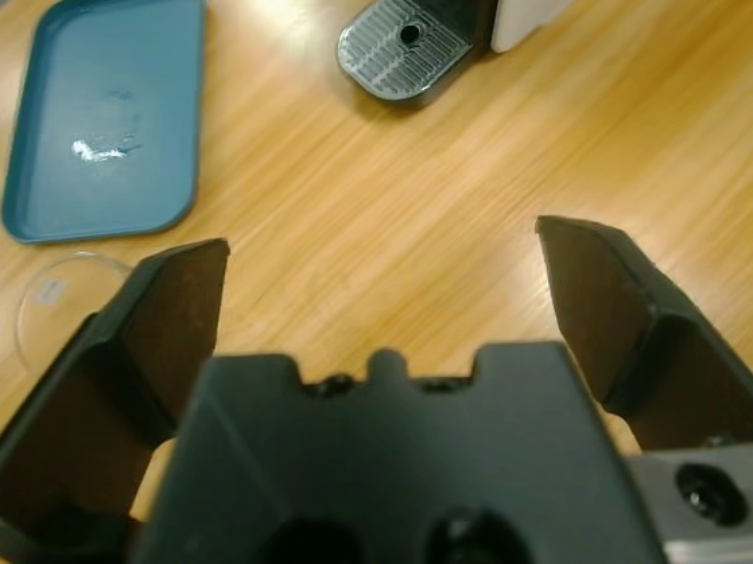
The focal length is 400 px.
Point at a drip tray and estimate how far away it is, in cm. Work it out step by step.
Pixel: (395, 49)
Endpoints: (362, 85), (431, 16)
Apparent size = sqrt((431 - 362)^2 + (85 - 16)^2) = 98 px
Actual size ≈ 7.2 cm
Distance = focal length * actual size / apparent size = 400 * 7.2 / 98 = 29.4 cm
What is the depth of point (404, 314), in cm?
27.7
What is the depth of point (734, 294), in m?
0.254
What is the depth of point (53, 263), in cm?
31.9
